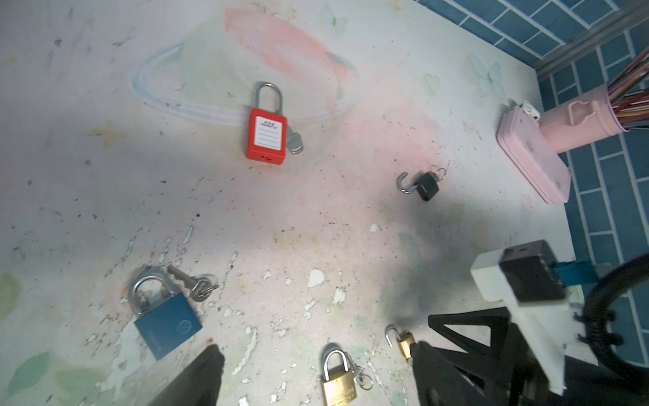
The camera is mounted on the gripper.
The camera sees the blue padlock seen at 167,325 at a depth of 0.185 metres.
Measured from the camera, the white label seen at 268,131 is 0.239 metres away.
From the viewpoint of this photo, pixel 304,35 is 0.306 metres away.
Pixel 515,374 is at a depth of 0.172 metres.
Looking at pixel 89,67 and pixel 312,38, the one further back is pixel 312,38.
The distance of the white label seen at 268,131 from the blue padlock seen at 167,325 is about 0.188 metres.
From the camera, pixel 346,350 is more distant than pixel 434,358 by 0.176 metres.
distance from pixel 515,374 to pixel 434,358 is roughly 0.157 metres
